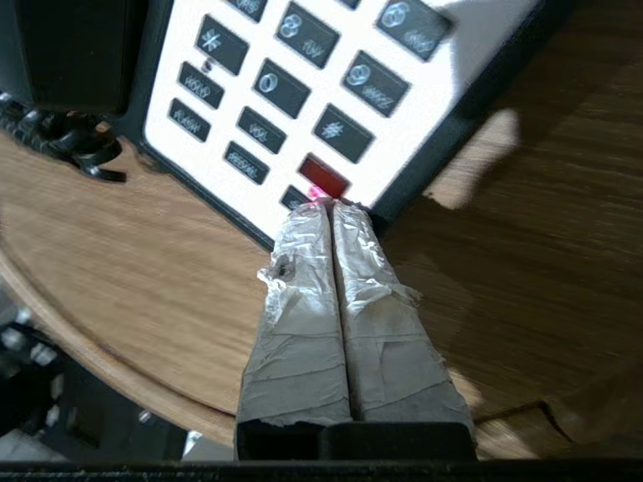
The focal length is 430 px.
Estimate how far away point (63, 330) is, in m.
0.259
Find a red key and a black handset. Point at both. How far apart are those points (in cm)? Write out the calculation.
Red key: at (323, 176), depth: about 12.0 cm
Black handset: at (41, 49), depth: about 11.4 cm
Gap across the image: about 8.3 cm
Depth gap = 12.0 - 11.4 = 0.6 cm
Total distance = sqrt(gap across the image^2 + depth gap^2) = sqrt(8.3^2 + 0.6^2) = 8.3 cm
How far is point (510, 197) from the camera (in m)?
0.132
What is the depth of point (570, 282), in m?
0.135
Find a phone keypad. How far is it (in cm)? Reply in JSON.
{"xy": [295, 100], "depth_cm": 11.1}
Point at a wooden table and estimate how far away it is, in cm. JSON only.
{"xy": [529, 235], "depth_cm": 13.4}
